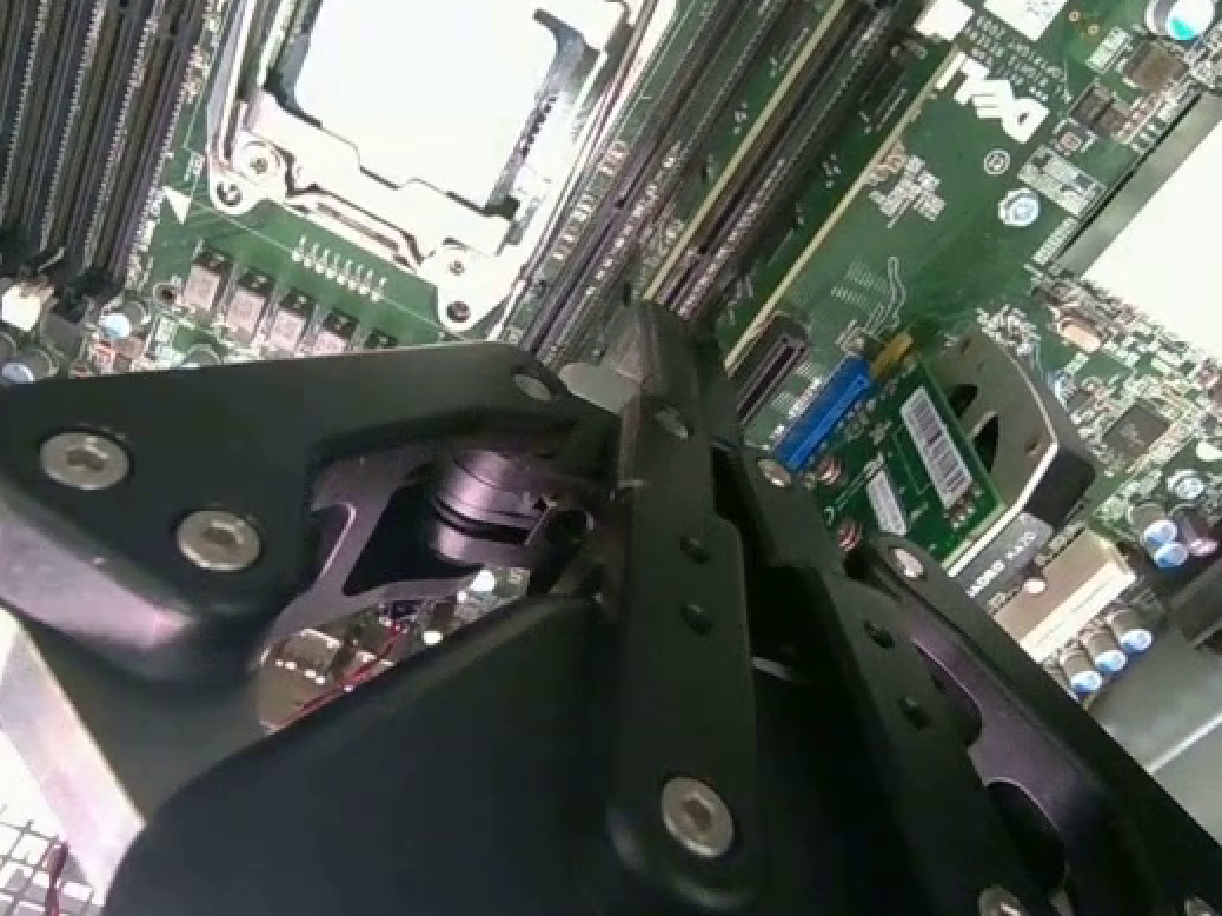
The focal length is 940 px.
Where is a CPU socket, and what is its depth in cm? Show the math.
Position in the image: (441, 45)
Endpoints: (236, 16), (610, 121)
Span in pixels = √((610 − 236)² + (121 − 16)²) = 388 px
Actual span ≈ 7.7 cm
Depth = focal length × actual span / span in pixels = 940 × 7.7 / 388 = 18.7 cm
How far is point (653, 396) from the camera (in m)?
0.133
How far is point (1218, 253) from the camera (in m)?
0.188
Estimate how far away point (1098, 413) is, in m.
0.221
